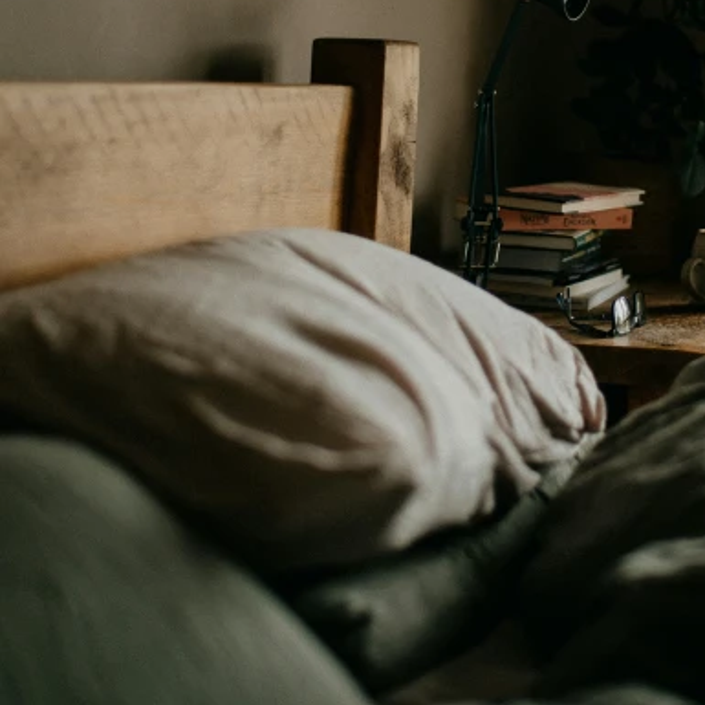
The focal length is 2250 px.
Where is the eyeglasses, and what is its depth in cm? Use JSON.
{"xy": [616, 315], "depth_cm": 298.5}
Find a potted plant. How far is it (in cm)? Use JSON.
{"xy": [663, 72], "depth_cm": 364.6}
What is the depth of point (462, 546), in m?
2.170
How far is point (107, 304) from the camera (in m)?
2.113
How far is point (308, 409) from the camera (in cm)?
205.2
